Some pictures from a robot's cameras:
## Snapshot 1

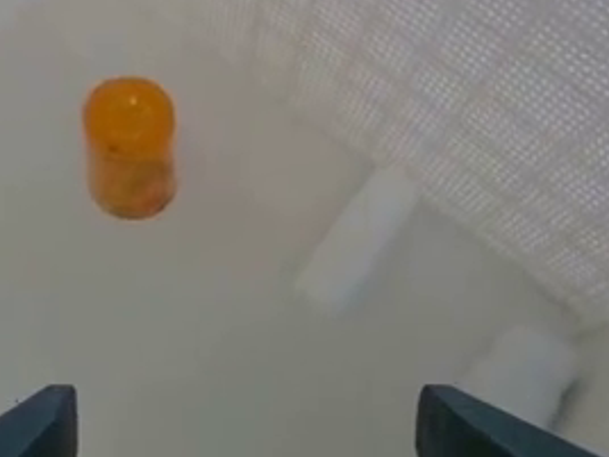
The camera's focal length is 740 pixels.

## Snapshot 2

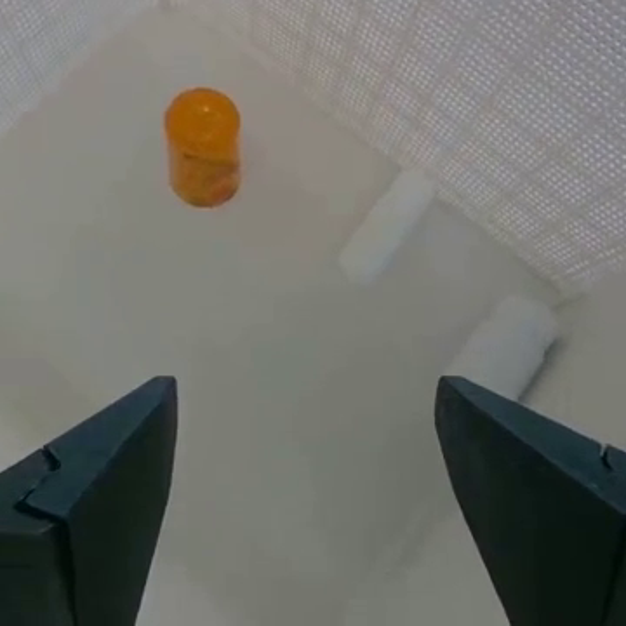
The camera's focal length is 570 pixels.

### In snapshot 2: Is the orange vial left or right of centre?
left

